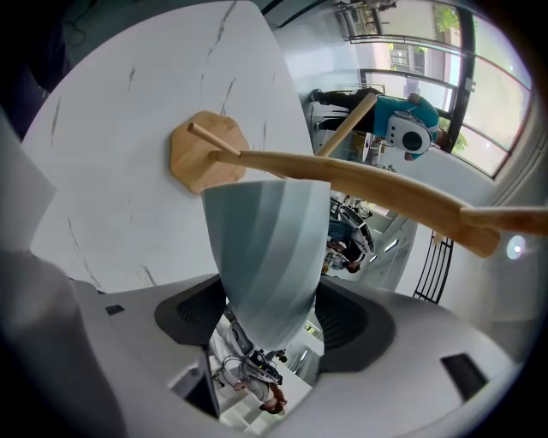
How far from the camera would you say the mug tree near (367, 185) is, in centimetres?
6.8cm.

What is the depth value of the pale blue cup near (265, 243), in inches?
About 2.1in.

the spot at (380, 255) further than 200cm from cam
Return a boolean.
True

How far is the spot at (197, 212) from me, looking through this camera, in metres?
It's roughly 0.260m from the lens.

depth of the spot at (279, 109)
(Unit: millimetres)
Roughly 291mm from the viewpoint.

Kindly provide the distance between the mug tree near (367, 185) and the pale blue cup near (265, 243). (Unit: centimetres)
I'd say 7.1cm.

